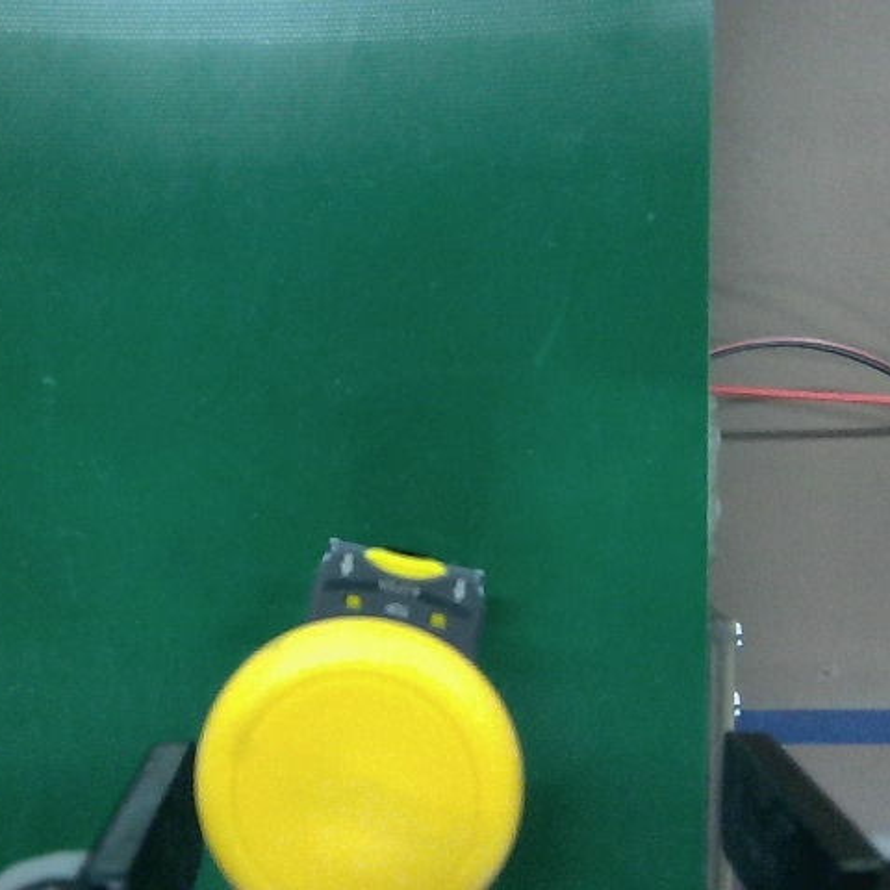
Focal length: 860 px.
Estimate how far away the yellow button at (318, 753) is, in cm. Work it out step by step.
Real size ≈ 5.0 cm
Opposite edges: (199, 753), (520, 753)
Size in the image = 520 - 199 = 321 px
Distance from the camera = focal length × real size / size in the image = 860 × 5.0 / 321 = 13.4 cm
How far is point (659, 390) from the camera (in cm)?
16.7
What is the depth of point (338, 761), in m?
0.130
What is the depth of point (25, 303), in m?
0.171
